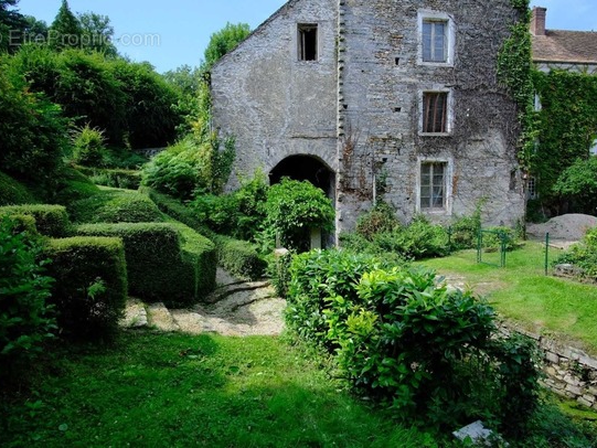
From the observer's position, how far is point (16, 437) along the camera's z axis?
2992 millimetres

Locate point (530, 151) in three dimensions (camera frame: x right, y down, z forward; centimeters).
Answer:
(843, -263, 1490)

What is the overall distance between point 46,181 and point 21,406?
5901 millimetres

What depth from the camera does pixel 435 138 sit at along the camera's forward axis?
14404 millimetres

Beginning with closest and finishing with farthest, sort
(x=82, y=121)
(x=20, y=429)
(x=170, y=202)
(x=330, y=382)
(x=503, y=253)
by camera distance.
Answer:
(x=20, y=429) < (x=330, y=382) < (x=503, y=253) < (x=170, y=202) < (x=82, y=121)

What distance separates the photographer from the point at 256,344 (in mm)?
5605

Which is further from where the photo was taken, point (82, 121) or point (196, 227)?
point (82, 121)

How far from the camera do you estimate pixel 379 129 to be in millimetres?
14077

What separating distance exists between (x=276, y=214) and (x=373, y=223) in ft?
13.2

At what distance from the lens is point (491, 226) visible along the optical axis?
1478 cm

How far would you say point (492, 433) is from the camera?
3632 mm

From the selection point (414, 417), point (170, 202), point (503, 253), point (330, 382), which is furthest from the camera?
point (170, 202)

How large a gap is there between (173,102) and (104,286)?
19568 mm

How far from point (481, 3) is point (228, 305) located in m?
13.6

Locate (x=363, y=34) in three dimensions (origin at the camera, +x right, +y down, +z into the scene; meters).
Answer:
(2.18, -6.32, 13.75)

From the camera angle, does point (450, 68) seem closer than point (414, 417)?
No

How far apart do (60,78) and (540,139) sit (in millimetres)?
21142

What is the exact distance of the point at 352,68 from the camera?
13.7 m

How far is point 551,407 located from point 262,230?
8.67 m

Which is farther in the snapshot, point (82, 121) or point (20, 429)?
point (82, 121)

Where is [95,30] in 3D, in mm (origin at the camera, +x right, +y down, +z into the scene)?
(-21302, -20322, 43512)

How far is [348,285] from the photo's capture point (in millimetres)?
4985

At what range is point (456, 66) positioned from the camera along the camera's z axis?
14.4 meters
